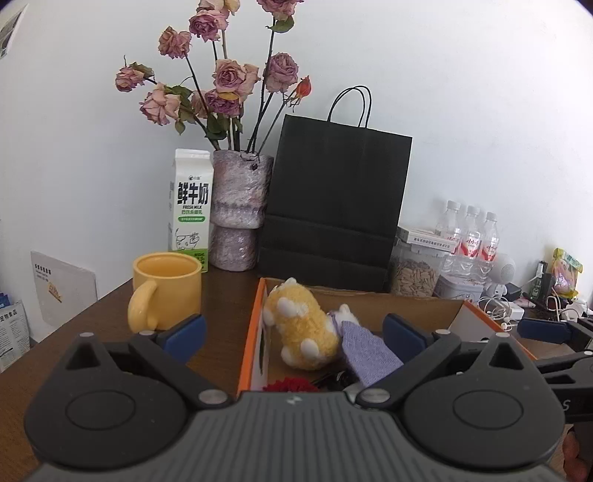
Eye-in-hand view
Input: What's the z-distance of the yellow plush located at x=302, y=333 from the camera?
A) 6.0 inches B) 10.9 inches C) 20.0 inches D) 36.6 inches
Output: B) 10.9 inches
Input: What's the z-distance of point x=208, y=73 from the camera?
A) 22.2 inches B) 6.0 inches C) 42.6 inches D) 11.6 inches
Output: A) 22.2 inches
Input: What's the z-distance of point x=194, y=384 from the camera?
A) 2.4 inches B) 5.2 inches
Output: A) 2.4 inches
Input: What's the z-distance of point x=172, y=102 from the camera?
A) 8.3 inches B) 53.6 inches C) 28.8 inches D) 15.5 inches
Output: D) 15.5 inches
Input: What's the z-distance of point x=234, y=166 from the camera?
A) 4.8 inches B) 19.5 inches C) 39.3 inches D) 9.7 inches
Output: B) 19.5 inches
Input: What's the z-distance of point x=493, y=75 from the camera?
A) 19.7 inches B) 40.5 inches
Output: A) 19.7 inches
